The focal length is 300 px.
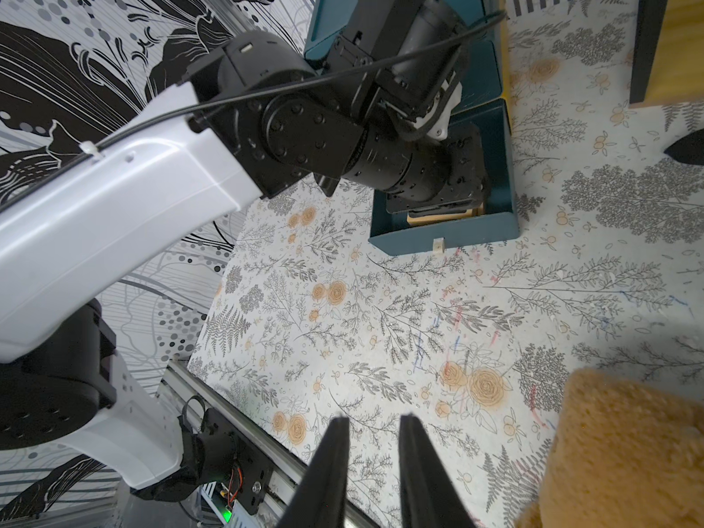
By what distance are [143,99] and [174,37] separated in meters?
0.141

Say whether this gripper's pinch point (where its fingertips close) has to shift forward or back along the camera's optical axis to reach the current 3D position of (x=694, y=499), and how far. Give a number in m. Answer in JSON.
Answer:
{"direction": "forward", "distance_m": 0.037}

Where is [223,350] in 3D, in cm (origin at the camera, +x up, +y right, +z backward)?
(-16.6, -26.2, -63.2)

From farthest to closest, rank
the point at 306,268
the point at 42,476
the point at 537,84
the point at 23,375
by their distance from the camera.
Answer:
the point at 42,476, the point at 306,268, the point at 537,84, the point at 23,375

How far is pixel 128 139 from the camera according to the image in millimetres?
170

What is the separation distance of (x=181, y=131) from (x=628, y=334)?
39.6 cm

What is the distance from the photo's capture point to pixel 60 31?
52.7 centimetres

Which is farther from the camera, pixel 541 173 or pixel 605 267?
pixel 541 173

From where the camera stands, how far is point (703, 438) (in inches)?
5.48

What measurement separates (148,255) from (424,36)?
21.7cm

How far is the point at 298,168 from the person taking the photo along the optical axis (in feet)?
0.649

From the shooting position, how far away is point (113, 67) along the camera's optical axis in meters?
0.582

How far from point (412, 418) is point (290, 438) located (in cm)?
43.8

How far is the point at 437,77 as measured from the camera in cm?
19.6

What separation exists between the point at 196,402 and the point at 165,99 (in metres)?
0.603

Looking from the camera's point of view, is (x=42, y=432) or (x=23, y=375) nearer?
(x=23, y=375)

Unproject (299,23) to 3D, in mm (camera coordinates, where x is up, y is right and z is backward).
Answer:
(500, -114, -668)

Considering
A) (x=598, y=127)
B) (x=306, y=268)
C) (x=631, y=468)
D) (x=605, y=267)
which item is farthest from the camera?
(x=306, y=268)

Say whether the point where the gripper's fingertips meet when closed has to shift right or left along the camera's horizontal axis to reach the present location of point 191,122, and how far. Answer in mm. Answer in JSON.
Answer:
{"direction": "left", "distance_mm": 97}

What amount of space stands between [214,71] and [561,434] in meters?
0.328

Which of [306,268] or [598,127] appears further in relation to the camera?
[306,268]

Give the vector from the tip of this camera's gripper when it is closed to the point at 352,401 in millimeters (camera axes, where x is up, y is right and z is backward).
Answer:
(-131, -6, -325)

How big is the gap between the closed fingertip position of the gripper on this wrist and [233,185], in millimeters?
157

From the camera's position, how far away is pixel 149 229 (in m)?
0.185

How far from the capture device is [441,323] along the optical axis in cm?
37.7

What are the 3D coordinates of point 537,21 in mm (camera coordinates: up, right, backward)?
(345, 284, -430)

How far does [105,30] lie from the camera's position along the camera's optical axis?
56.6 centimetres
